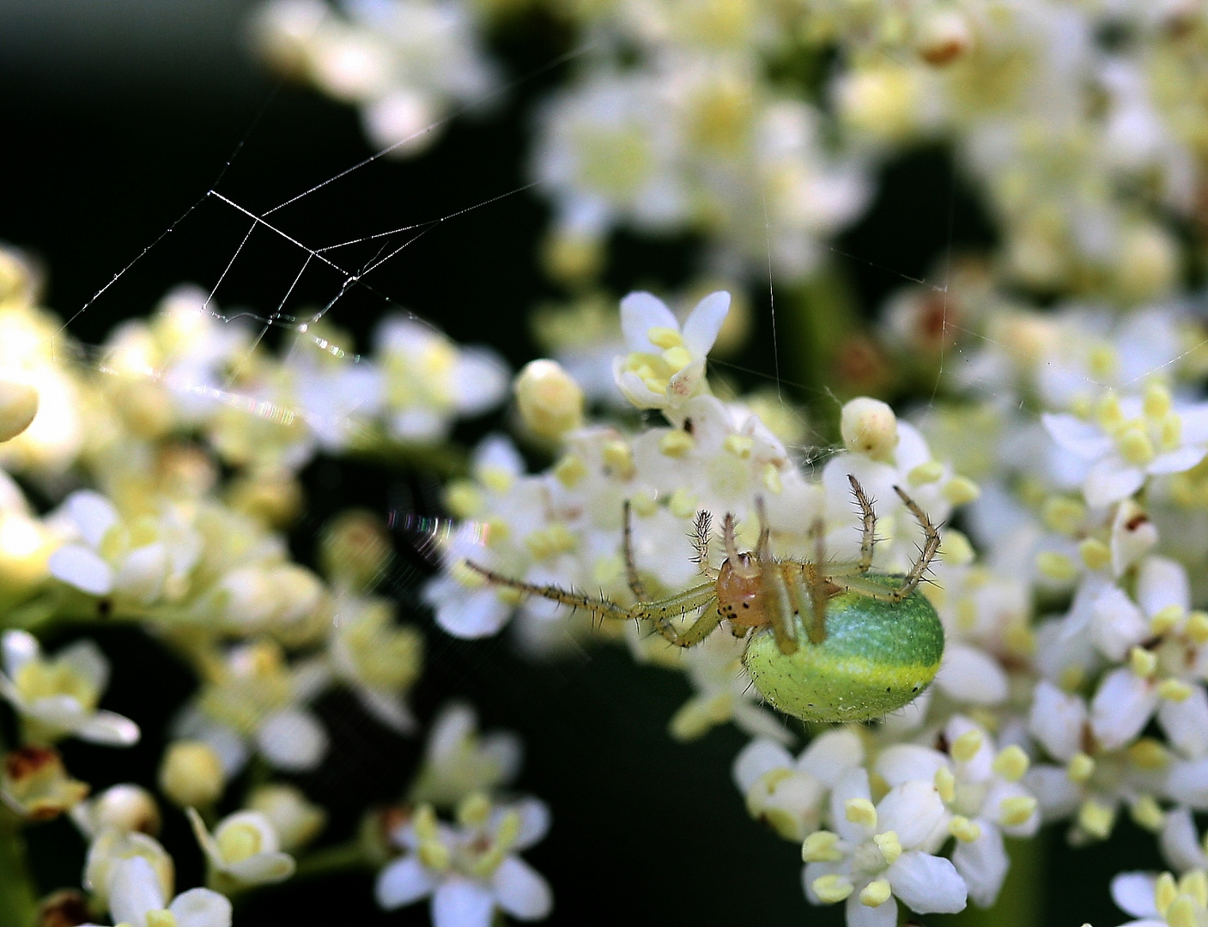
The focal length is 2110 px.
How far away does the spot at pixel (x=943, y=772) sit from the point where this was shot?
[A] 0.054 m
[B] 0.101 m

A

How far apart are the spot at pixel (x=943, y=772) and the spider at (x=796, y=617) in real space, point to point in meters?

0.005 m.

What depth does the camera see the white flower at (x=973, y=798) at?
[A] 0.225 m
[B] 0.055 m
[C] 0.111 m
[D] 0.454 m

B

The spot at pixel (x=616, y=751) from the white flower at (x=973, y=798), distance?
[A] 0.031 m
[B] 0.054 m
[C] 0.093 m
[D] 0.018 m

D

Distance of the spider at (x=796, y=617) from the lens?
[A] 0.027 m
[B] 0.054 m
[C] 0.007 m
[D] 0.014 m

B

